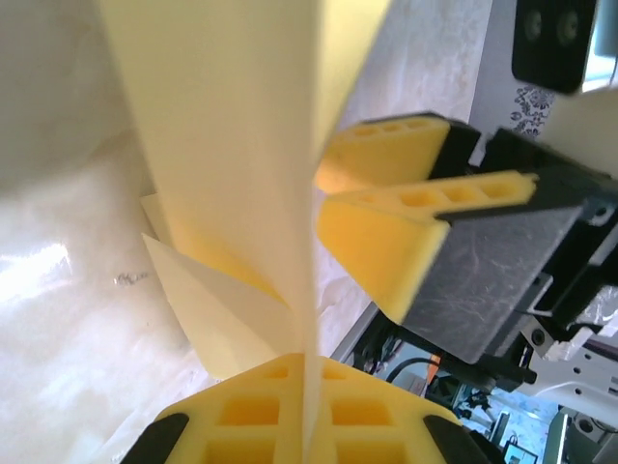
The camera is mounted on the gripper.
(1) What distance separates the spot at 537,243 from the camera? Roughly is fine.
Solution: 3 inches
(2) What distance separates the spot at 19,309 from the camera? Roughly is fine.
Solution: 4 inches
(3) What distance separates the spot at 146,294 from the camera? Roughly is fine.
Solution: 6 inches
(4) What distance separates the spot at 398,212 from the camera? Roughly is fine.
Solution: 4 inches
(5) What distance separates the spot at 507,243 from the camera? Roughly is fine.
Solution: 3 inches
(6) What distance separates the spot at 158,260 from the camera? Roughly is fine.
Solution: 5 inches
